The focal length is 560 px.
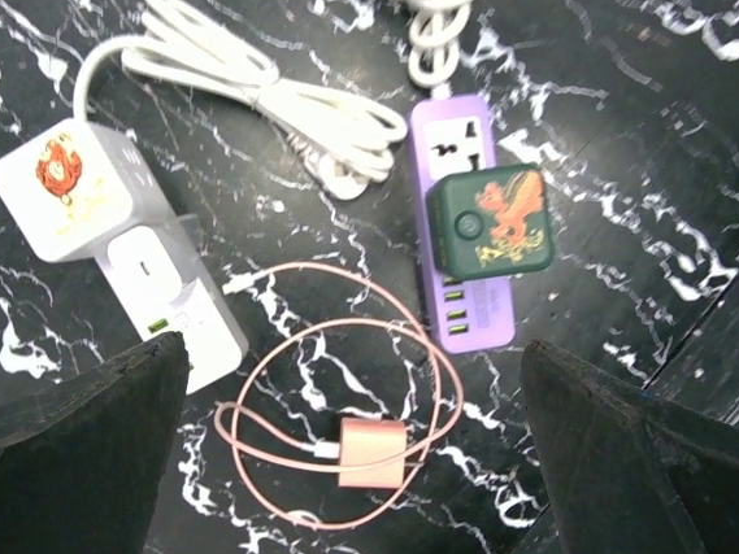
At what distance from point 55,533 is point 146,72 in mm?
287

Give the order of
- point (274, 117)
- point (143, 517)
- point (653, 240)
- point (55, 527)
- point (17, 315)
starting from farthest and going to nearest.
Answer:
point (653, 240) > point (17, 315) > point (274, 117) > point (143, 517) > point (55, 527)

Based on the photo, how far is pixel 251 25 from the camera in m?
0.357

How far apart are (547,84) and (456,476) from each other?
0.911ft

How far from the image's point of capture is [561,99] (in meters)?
0.379

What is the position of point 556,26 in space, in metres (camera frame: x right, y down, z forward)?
(0.124, -0.167, 0.374)

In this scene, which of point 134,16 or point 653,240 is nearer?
point 134,16

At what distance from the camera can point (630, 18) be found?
1.240 feet

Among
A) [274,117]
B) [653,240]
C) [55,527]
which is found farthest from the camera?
[653,240]

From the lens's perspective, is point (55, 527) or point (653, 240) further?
point (653, 240)

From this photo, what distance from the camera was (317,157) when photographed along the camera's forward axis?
1.139ft

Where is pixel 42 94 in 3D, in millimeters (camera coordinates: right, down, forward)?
(-207, -116, 350)

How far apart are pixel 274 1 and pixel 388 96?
9.4 centimetres

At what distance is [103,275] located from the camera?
36.4 centimetres

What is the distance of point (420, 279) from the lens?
1.255ft

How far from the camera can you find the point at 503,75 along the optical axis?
1.228ft

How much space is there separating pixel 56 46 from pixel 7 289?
0.159 m

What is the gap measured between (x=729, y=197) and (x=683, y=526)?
0.394 m

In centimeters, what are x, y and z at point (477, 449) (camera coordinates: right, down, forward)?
(7.6, 12.2, 39.8)

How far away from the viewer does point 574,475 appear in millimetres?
113

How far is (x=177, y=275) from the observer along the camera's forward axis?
0.976 feet

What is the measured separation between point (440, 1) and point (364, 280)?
17.6 cm
